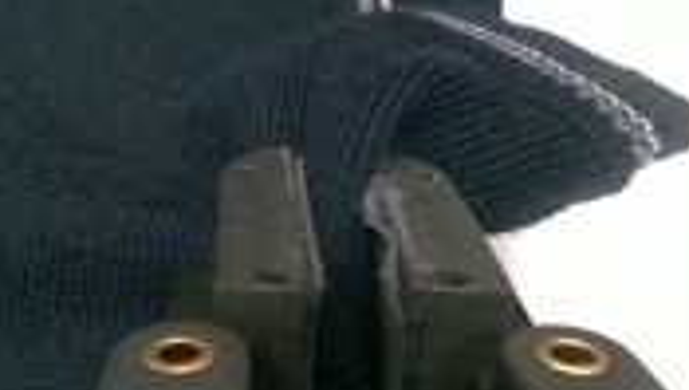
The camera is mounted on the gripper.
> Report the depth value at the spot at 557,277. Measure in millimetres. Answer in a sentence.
In this image, the depth of the spot at 557,277 is roughly 173 mm.
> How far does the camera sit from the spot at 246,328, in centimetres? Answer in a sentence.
In camera coordinates, the spot at 246,328 has a depth of 7.9 cm.
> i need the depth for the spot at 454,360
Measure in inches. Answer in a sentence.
In camera coordinates, the spot at 454,360 has a depth of 3.1 in.
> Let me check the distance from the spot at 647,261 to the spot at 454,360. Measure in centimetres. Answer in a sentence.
In the real scene, the spot at 647,261 and the spot at 454,360 are separated by 10.9 cm, point to point.
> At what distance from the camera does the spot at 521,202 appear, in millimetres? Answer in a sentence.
Looking through the camera, the spot at 521,202 is about 140 mm away.
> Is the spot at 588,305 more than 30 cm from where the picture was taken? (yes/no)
No.
